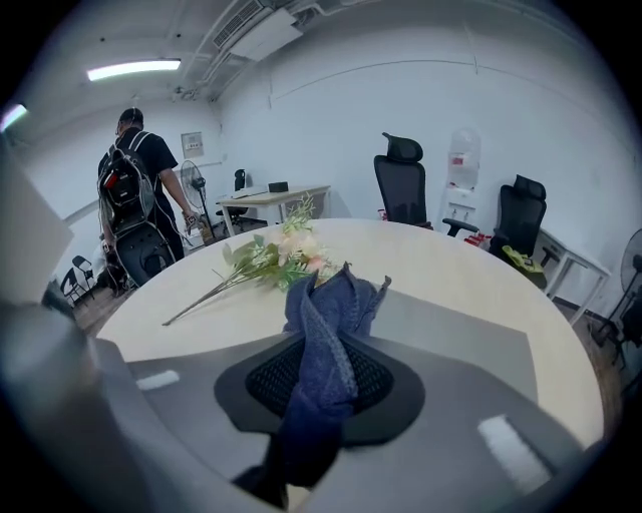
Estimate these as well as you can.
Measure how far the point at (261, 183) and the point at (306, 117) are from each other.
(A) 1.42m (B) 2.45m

A

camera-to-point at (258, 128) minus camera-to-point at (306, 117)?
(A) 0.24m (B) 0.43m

B

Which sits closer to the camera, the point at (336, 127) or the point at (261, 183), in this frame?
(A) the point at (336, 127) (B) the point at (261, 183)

A

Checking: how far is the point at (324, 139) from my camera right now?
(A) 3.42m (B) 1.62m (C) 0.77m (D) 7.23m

B

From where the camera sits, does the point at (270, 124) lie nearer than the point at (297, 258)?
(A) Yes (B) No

B

